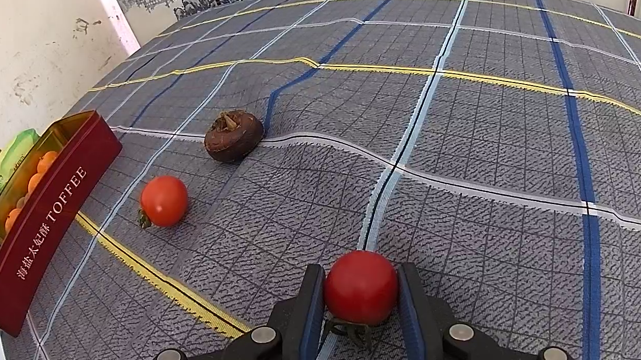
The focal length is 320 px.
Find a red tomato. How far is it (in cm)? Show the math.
Location: (362, 283)
Edges: (355, 322), (367, 251)
Size in pixels = √((367 − 355)² + (322 − 251)²) = 72 px
Real size ≈ 2.6 cm
Depth = focal length × real size / size in pixels = 320 × 2.6 / 72 = 11.6 cm
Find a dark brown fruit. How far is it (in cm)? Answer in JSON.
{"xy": [236, 132], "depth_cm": 18.8}
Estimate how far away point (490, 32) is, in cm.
27.1
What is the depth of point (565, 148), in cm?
15.8
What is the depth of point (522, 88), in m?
0.20
